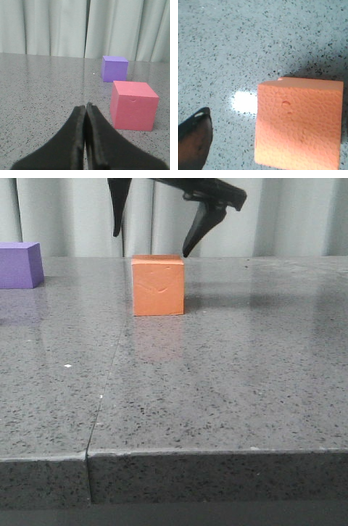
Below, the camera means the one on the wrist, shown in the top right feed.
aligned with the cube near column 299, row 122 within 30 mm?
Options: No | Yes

Yes

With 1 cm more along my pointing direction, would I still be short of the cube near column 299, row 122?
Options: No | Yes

Yes

